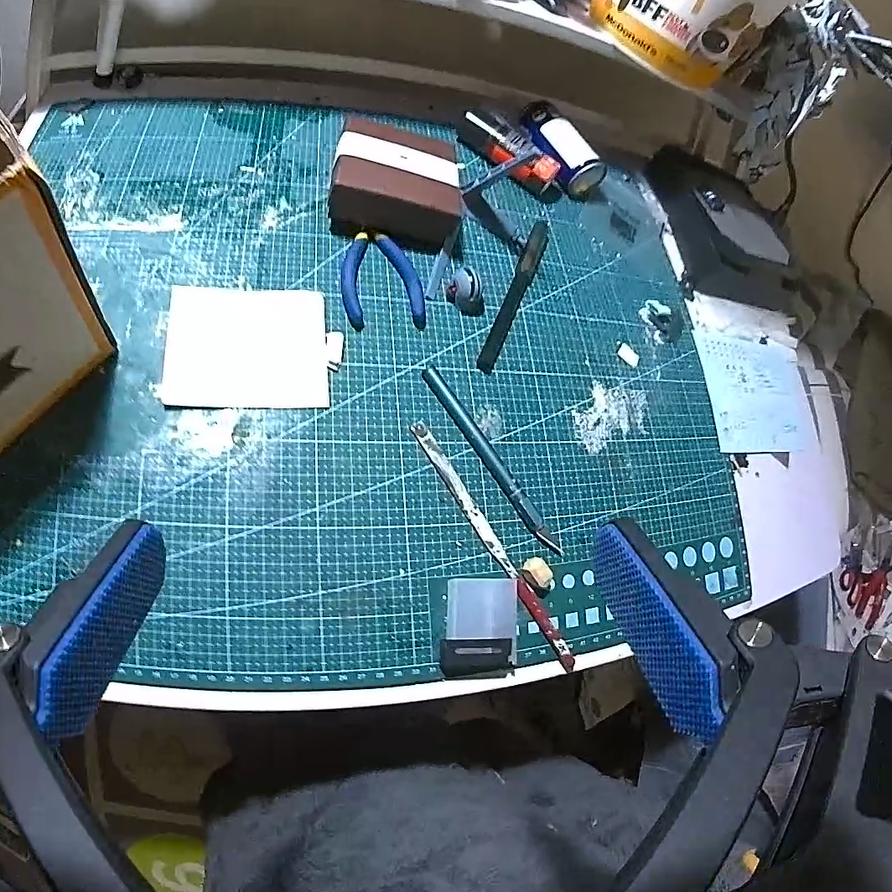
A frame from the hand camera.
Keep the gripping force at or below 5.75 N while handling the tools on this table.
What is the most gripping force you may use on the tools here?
You may use at most 5.75 N of gripping force.
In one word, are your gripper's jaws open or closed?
Open
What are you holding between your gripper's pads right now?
Nothing
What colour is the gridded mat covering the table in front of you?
Dark green
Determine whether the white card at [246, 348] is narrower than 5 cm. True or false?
False.
